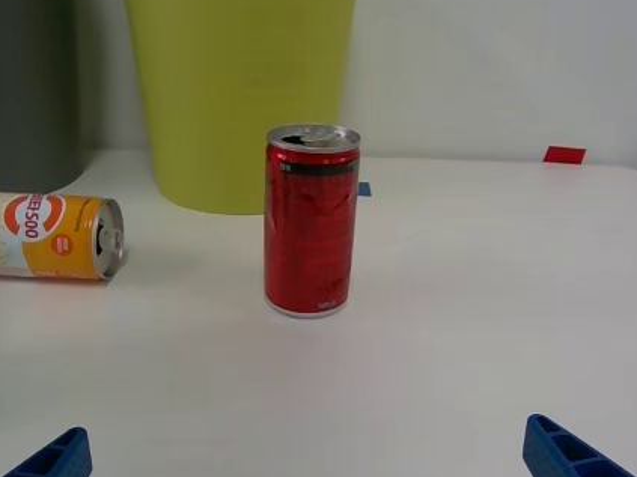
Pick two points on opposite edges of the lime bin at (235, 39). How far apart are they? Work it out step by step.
Actual size: about 17.2 cm
Edges: (133, 49), (346, 58)
Size in the image = sqrt((346 - 133)^2 + (58 - 49)^2) = 213 px
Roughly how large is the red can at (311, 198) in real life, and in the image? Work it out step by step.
Actual size: about 11.2 cm
Edges: (308, 315), (313, 124)
Size in the image = sqrt((313 - 308)^2 + (315 - 124)^2) = 191 px
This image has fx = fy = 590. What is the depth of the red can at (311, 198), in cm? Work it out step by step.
Depth = focal length * actual size / size in the image = 590 * 11.2 / 191 = 34.6 cm
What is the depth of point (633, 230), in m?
0.501
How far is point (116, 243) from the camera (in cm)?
39.8
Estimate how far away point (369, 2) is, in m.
0.578
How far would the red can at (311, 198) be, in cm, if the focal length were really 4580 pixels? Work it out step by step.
Depth = focal length * actual size / size in the image = 4580 * 11.2 / 191 = 268.6 cm
